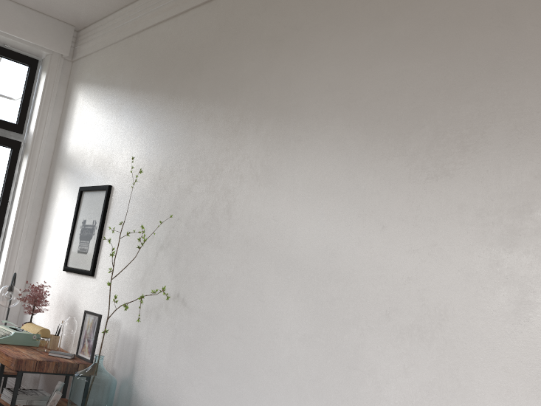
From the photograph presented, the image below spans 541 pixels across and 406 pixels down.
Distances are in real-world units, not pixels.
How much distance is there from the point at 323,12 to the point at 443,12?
3.02 feet

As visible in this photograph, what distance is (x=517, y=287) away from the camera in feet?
8.83

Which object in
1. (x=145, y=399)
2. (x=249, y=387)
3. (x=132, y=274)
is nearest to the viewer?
(x=249, y=387)

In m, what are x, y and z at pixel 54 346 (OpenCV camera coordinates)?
(-1.78, 1.19, 5.32)

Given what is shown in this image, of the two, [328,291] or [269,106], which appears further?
[269,106]

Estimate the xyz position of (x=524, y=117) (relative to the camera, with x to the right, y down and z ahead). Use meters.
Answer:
(1.08, -0.37, 2.84)

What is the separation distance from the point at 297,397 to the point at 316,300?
520mm

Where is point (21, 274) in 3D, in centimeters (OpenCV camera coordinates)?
(-262, 75, 678)

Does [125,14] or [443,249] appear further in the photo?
[125,14]

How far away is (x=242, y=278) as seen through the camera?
4051 mm

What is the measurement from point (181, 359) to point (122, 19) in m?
3.53

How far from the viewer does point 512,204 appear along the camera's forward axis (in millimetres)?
2789

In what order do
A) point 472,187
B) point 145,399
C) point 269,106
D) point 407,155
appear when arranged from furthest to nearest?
point 145,399
point 269,106
point 407,155
point 472,187

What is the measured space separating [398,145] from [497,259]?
82cm

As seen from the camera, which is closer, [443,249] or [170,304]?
[443,249]

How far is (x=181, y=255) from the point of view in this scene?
182 inches

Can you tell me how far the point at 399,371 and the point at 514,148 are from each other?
44.0 inches

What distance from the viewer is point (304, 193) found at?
12.4ft

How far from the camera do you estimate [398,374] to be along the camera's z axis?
3.03 meters

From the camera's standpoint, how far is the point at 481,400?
270 centimetres

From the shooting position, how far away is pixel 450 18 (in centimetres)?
326

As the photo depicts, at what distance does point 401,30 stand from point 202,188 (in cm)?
181

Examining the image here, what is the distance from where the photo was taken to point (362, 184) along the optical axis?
3.46 meters
